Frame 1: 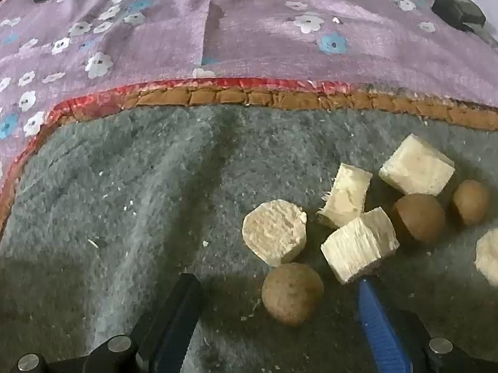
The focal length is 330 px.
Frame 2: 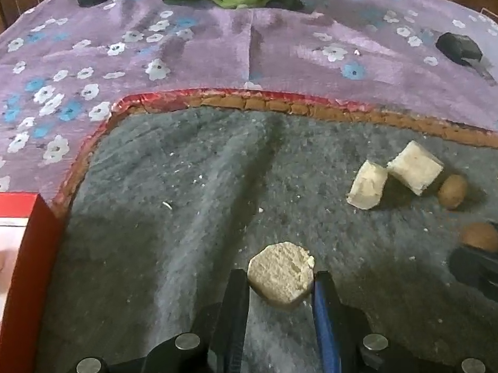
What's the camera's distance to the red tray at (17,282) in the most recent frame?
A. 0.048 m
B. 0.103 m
B
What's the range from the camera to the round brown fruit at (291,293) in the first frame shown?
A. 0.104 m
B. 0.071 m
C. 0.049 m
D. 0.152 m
A
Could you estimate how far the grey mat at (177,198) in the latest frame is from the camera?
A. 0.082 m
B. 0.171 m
B
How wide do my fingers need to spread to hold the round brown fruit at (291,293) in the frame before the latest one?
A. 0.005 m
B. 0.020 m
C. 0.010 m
B
